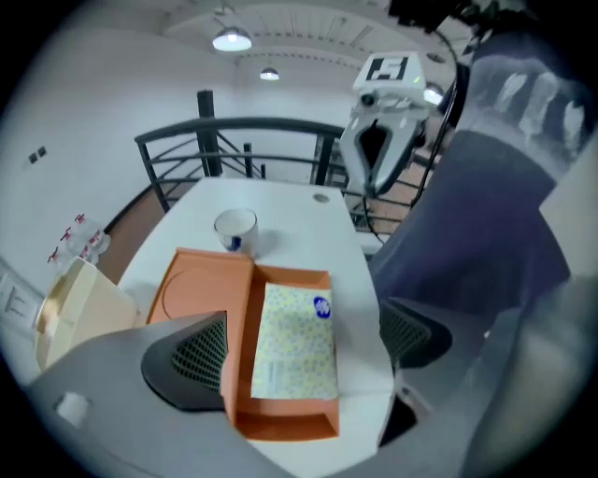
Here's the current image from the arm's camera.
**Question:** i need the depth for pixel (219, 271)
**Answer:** ~19.3 centimeters

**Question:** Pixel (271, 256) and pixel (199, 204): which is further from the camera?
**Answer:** pixel (199, 204)

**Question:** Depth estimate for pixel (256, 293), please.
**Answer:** ~23.4 centimeters

